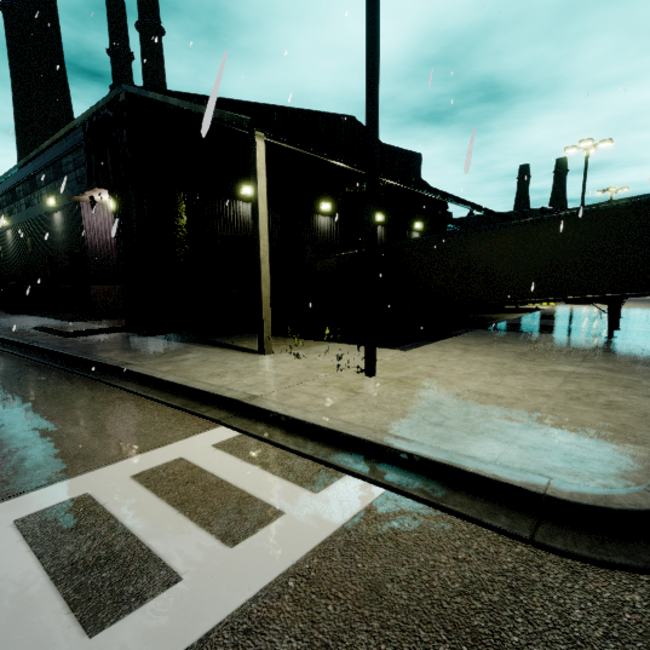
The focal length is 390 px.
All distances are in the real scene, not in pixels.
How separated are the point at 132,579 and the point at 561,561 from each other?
3243 mm

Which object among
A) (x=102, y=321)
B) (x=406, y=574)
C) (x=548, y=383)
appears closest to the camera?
(x=406, y=574)

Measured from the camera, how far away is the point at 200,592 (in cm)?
261

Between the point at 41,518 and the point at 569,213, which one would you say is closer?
the point at 41,518

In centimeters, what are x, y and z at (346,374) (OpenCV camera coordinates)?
(44, 103, 773)

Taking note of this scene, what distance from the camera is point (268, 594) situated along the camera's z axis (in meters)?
2.58

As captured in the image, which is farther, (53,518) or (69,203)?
(69,203)

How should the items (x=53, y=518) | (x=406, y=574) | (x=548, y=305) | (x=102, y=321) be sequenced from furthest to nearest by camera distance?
(x=548, y=305)
(x=102, y=321)
(x=53, y=518)
(x=406, y=574)

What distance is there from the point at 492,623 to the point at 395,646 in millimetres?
656

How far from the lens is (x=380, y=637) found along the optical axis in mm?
2248

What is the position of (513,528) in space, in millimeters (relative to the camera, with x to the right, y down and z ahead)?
(1595, 1727, 3160)

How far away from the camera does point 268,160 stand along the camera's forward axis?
17.2 meters

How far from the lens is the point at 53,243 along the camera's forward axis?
1894cm

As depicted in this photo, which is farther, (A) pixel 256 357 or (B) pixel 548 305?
(B) pixel 548 305

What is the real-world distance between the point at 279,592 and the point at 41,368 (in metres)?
9.97

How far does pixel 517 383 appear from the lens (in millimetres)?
6941

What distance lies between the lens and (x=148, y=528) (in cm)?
333

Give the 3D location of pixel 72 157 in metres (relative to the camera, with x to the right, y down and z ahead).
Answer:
(-10.52, -6.87, 16.63)

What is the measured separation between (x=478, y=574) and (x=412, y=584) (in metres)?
0.52

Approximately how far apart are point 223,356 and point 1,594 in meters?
7.17

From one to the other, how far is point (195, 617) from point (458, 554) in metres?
1.98

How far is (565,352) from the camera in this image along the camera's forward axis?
9.66m

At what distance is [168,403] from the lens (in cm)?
666
